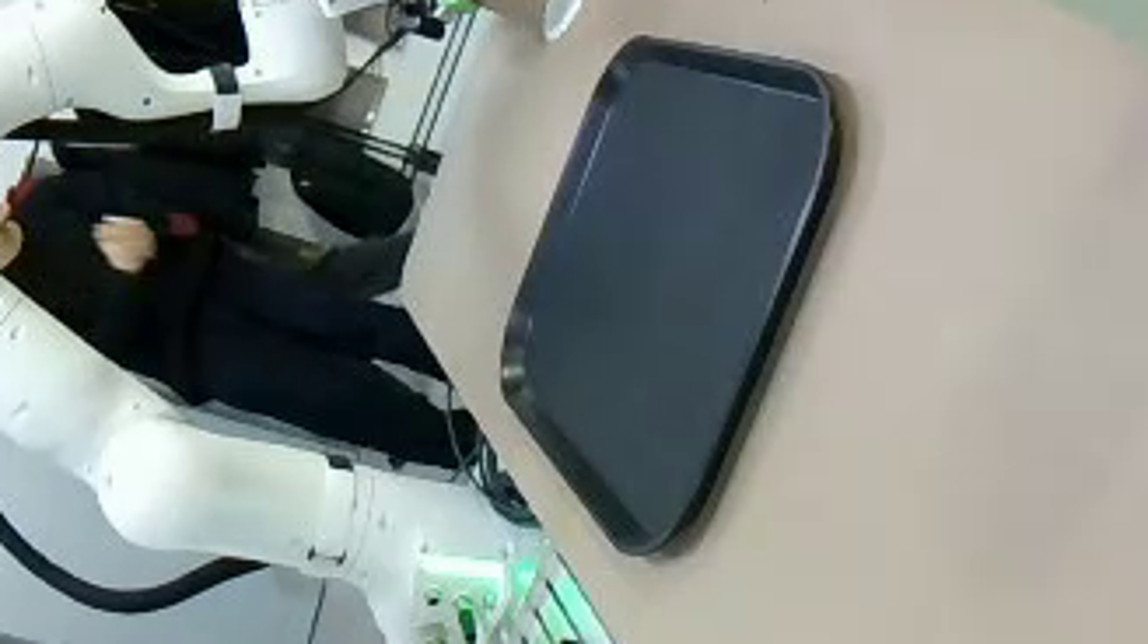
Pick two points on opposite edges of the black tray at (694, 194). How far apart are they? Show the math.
Real size: about 26.3 cm
Edge pixels: (578, 496), (747, 58)
Size in pixels = sqrt((747 - 578)^2 + (496 - 58)^2) = 469 px
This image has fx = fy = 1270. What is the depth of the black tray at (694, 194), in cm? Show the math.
Depth = focal length * real size / size in pixels = 1270 * 26.3 / 469 = 71.2 cm
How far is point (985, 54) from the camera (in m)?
0.496
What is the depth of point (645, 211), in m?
0.765
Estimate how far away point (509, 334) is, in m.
0.896
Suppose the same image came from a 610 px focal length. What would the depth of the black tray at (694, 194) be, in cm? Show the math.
Depth = focal length * real size / size in pixels = 610 * 26.3 / 469 = 34.2 cm
